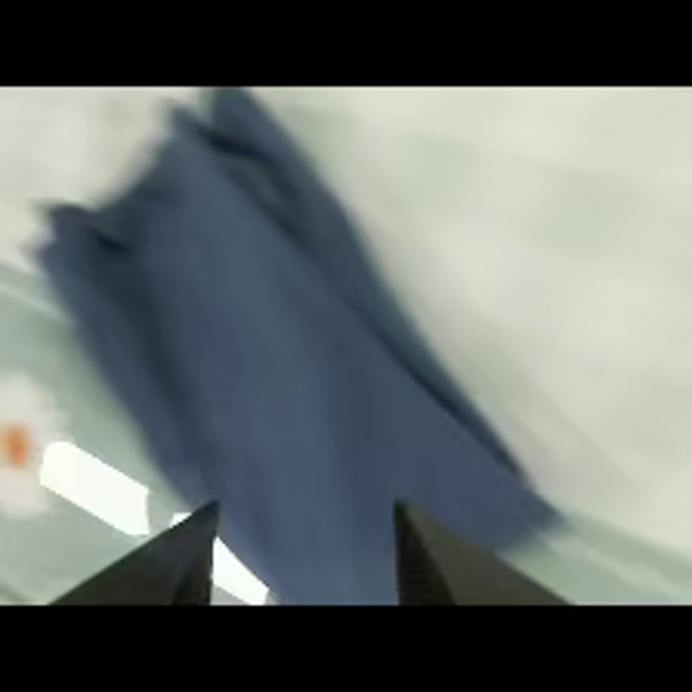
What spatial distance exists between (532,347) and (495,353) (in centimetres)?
1.9

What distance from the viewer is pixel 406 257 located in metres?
0.38

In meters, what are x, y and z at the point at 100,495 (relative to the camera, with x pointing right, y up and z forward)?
(-0.156, -0.087, 0.551)

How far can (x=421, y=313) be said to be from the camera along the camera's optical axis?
38.0 cm

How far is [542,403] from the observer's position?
35.3 centimetres

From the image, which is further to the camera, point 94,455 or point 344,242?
point 94,455

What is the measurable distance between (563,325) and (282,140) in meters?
0.19

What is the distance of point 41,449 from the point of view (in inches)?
22.97

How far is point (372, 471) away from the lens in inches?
15.73

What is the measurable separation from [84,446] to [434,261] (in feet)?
1.05

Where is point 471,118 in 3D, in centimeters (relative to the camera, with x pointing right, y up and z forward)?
(8.2, 12.8, 34.3)

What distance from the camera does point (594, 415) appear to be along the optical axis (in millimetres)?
341

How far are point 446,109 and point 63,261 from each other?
28.3cm

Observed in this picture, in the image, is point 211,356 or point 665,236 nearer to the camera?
point 665,236

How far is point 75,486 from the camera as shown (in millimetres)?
564

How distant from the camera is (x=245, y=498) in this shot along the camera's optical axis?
0.45 m

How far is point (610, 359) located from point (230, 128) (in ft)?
0.82

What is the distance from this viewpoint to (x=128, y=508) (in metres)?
0.54

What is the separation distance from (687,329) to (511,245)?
0.09 m

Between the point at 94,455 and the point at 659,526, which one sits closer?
the point at 659,526

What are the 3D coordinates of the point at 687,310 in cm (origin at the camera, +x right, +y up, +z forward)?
(16.8, 3.2, 30.9)
